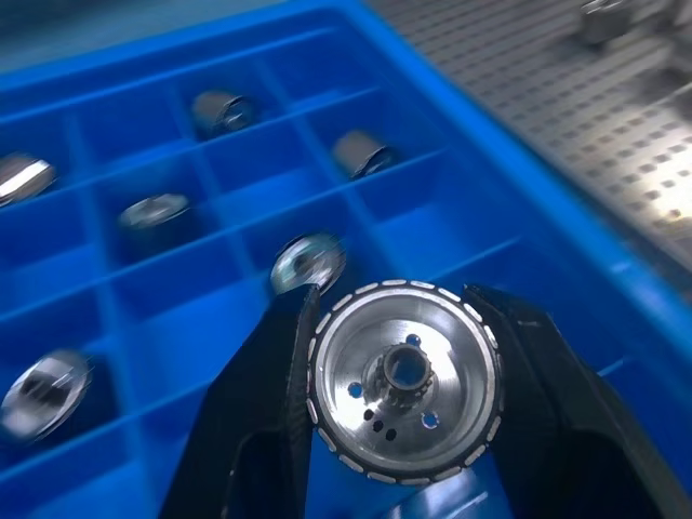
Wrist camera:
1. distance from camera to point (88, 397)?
15.5 cm
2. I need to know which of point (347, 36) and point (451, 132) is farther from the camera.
point (347, 36)
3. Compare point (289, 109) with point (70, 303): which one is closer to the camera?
point (70, 303)
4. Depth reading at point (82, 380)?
14.9 cm
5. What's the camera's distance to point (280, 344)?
7.5 cm
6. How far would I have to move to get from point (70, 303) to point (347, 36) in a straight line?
19.4 cm
